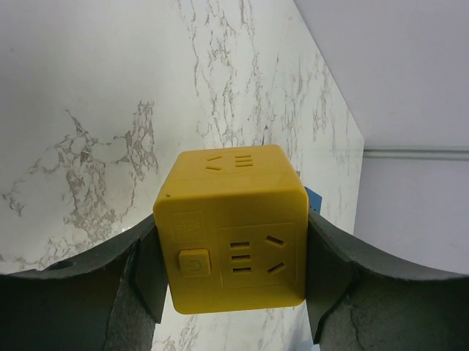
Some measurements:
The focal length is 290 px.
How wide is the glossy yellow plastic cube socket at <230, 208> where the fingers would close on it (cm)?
I'd say 5.7 centimeters.

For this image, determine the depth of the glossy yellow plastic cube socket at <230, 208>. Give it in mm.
The glossy yellow plastic cube socket at <230, 208> sits about 108 millimeters away.

